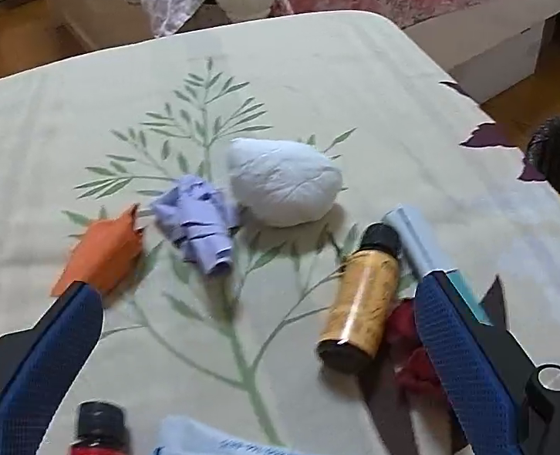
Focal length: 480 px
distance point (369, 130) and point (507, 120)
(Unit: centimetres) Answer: 123.2 cm.
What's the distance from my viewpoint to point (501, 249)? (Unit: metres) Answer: 0.234 m.
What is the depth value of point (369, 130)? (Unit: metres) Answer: 0.301 m.
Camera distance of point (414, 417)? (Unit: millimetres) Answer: 177 mm.
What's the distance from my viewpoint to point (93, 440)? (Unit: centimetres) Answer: 15.4 cm.
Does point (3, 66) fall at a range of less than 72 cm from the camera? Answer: No.
